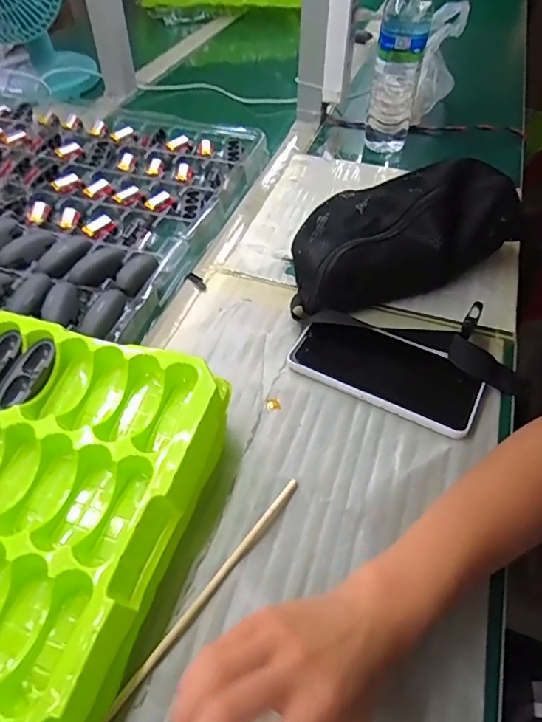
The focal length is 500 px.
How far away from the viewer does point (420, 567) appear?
297 millimetres

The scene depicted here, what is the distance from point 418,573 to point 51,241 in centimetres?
49.4

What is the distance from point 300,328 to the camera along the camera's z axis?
479 millimetres

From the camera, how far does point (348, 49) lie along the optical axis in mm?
692

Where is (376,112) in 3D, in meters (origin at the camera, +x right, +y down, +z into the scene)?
(0.144, -0.340, 0.679)

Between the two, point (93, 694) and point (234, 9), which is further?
point (234, 9)

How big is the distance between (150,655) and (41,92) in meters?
0.856

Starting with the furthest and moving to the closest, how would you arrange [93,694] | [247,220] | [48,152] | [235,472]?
1. [48,152]
2. [247,220]
3. [235,472]
4. [93,694]

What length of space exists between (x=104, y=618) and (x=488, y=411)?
32.8 cm

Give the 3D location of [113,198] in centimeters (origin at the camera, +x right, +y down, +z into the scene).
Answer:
(-19.7, -20.3, 61.9)

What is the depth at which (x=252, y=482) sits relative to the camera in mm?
382

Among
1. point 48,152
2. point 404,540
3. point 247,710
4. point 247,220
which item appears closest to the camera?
point 247,710

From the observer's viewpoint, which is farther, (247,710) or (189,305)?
(189,305)

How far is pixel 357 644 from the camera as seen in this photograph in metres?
0.253

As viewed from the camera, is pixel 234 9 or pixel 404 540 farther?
pixel 234 9

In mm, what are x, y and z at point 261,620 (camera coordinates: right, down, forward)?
(-5, 133, 254)

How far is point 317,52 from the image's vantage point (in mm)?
692

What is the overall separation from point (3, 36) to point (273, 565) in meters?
0.884

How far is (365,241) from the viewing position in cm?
48.3

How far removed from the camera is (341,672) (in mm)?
234

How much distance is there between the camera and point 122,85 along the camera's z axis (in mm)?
829

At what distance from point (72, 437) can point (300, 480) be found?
169 mm

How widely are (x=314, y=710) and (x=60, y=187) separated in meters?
0.621
